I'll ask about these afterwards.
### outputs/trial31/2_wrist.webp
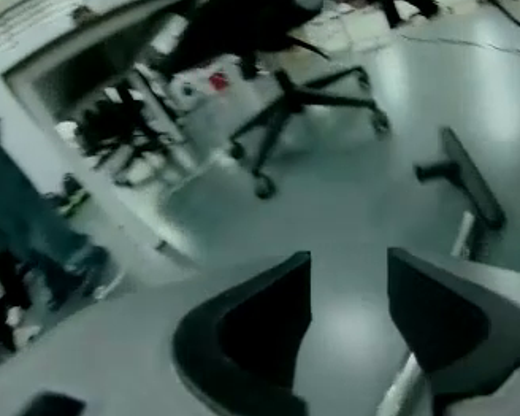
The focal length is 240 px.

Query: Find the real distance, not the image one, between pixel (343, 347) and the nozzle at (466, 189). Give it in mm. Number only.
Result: 326
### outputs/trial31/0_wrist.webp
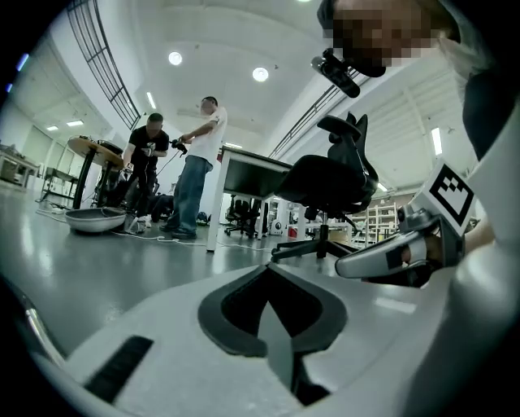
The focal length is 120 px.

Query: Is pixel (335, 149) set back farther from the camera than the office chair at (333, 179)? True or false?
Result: true
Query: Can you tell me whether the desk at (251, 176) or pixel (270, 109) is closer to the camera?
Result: desk at (251, 176)
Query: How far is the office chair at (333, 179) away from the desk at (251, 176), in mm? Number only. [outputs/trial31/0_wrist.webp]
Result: 815
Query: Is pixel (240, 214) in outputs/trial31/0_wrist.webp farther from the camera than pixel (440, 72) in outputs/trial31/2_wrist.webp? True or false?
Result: true
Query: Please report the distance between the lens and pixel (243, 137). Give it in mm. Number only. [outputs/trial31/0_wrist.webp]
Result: 7143
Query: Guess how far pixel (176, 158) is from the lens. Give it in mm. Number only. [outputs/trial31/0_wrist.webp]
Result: 3279
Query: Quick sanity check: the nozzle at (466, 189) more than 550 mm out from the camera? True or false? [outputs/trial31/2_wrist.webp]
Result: false
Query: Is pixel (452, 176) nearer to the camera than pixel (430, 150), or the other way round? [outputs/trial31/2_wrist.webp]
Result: pixel (452, 176)
